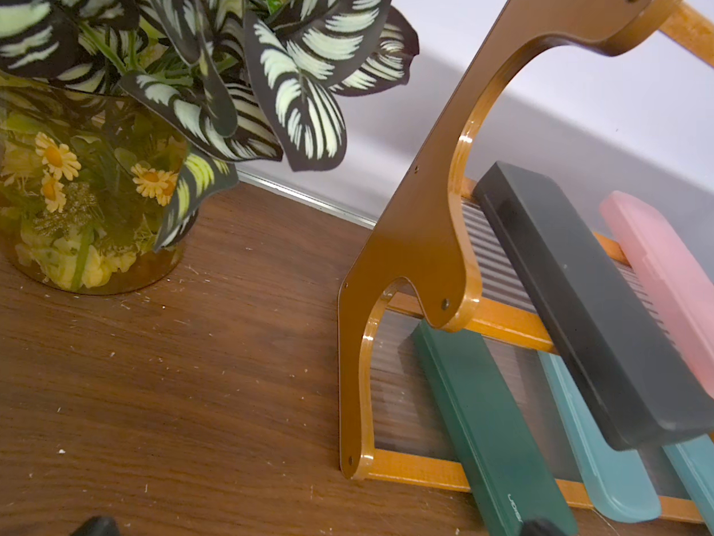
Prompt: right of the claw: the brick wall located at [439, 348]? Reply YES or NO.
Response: Not visible

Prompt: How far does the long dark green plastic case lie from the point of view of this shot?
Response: 32.2 cm

